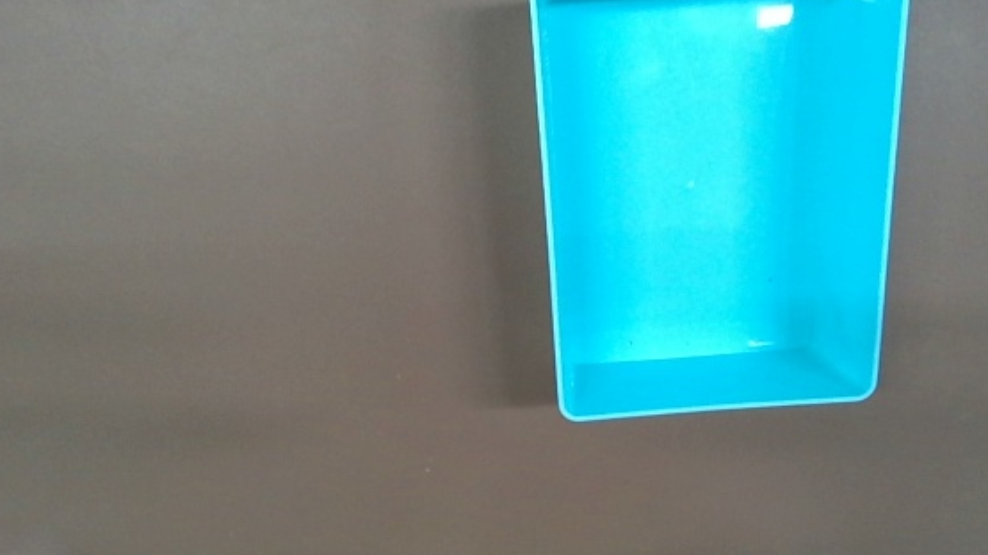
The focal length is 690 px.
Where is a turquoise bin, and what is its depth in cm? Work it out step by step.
Location: (721, 72)
Edge pixels: (545, 185), (895, 160)
Apparent size = sqrt((895 - 545)^2 + (185 - 160)^2) = 351 px
Real size ≈ 26.0 cm
Depth = focal length * real size / apparent size = 690 * 26.0 / 351 = 51.1 cm
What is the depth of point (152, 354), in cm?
62.2
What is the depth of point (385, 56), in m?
0.55
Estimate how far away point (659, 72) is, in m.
0.55
